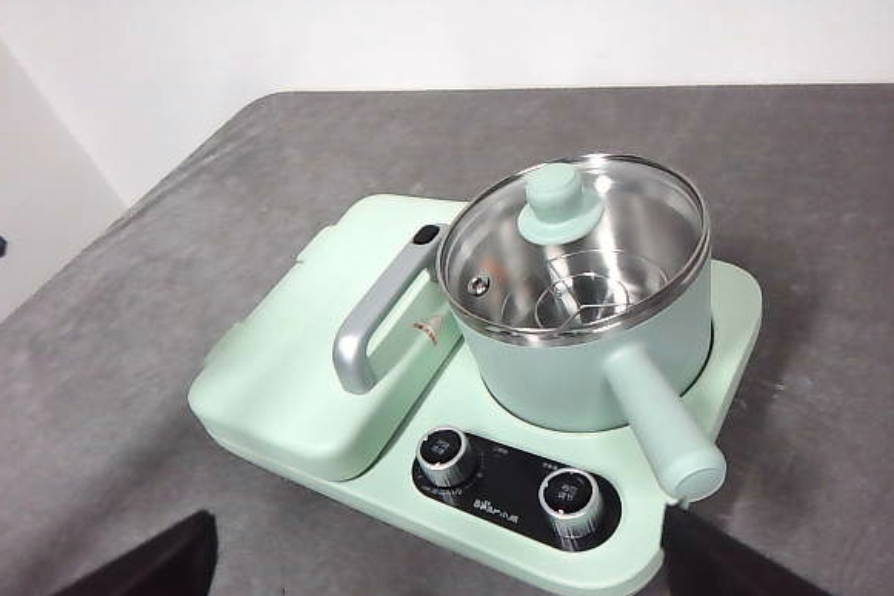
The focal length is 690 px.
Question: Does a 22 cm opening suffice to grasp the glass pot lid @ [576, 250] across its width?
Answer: yes

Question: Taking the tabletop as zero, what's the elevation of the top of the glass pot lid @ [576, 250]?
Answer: about 18.7 cm

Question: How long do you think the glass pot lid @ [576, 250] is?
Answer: about 15.1 cm

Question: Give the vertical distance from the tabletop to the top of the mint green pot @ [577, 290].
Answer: about 18.6 cm

